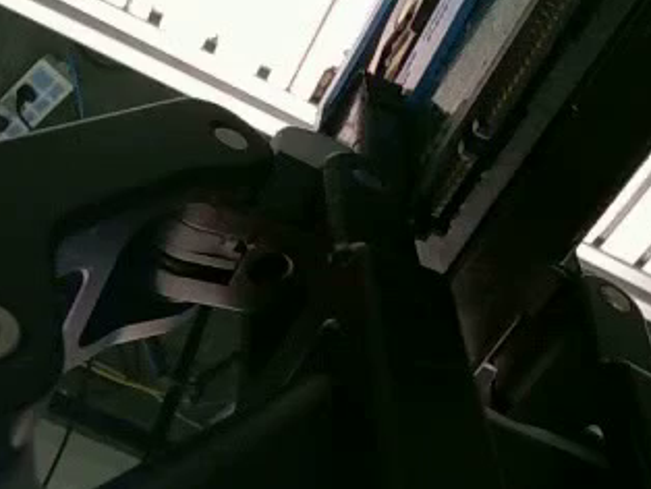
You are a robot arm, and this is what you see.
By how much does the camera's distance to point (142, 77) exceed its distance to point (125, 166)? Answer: 138.7 cm.
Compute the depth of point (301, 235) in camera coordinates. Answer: 11.2 cm.
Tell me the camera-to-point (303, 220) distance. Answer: 11.4 cm.
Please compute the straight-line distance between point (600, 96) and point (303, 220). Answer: 4.3 cm.
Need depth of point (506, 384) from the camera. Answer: 12.1 cm.
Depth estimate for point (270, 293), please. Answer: 11.3 cm.
